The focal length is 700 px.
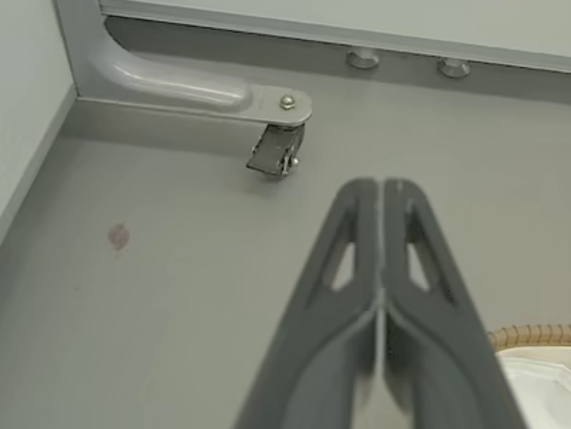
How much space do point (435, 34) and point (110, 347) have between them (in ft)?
1.393

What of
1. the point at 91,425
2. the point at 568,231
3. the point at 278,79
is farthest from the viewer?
the point at 278,79

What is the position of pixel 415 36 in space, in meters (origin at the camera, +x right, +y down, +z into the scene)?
(0.134, -0.184, 0.697)

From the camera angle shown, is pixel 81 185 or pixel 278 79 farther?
pixel 278 79

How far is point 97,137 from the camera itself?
27.31 inches

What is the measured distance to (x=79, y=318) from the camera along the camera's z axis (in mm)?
574

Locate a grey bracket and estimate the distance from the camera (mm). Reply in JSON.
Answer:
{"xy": [157, 87], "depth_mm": 612}

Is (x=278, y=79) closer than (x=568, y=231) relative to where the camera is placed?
No

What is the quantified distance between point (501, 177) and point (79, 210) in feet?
1.325

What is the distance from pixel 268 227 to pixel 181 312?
0.365ft

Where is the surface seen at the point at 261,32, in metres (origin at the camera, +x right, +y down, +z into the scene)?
(-0.024, -0.190, 0.714)

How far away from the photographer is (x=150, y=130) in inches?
27.65

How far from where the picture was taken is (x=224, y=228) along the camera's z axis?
24.97 inches

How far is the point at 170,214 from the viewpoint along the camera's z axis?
640 millimetres

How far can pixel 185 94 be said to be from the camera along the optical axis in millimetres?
616

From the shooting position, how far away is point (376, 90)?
0.759 metres

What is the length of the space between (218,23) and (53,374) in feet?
1.214

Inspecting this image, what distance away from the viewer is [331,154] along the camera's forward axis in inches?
27.42

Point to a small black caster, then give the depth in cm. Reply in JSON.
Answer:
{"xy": [276, 154], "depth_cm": 62.5}
